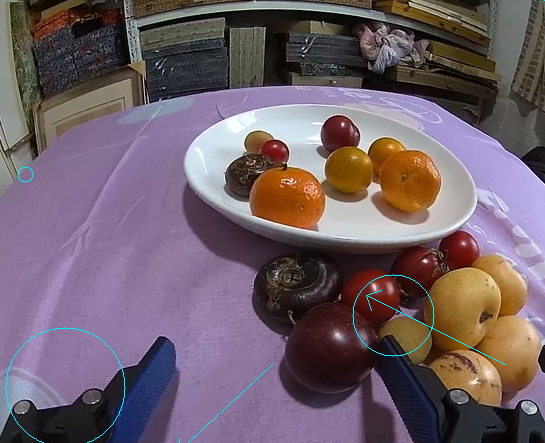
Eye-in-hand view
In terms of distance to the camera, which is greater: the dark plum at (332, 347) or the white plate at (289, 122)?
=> white plate
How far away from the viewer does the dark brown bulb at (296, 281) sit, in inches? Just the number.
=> 5.5
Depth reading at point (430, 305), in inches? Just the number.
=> 4.6
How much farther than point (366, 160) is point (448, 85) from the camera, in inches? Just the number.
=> 35.6
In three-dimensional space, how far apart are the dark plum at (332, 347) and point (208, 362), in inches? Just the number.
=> 2.6
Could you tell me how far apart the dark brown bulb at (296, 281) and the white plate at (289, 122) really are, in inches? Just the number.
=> 9.3
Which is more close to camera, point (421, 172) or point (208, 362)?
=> point (208, 362)
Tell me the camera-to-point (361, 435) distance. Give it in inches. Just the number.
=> 3.7
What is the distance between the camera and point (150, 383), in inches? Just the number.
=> 3.2
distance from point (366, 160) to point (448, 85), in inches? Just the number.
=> 55.1
